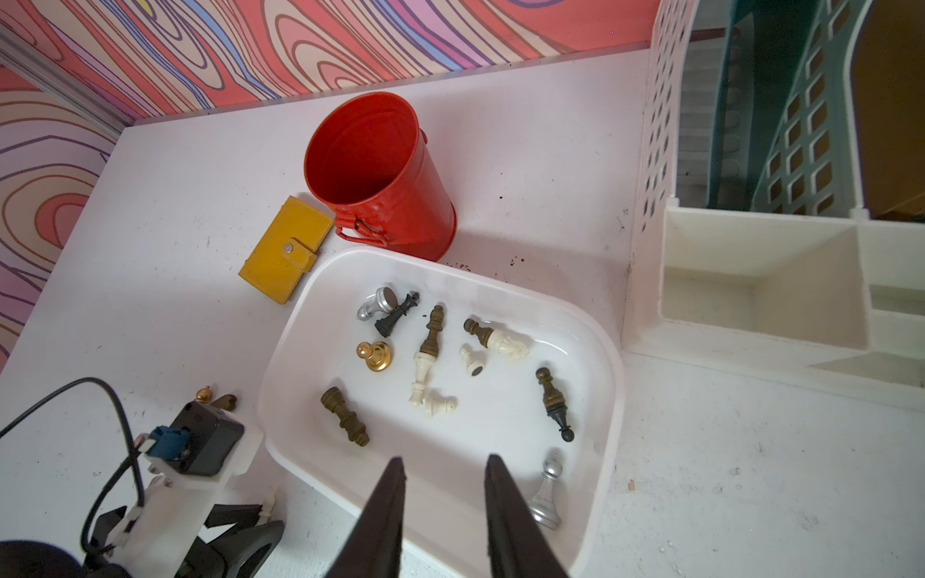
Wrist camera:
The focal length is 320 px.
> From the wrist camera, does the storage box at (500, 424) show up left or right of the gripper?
right
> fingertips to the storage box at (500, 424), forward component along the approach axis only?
12.5 cm
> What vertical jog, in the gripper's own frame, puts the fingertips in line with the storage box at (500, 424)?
12.0 cm down
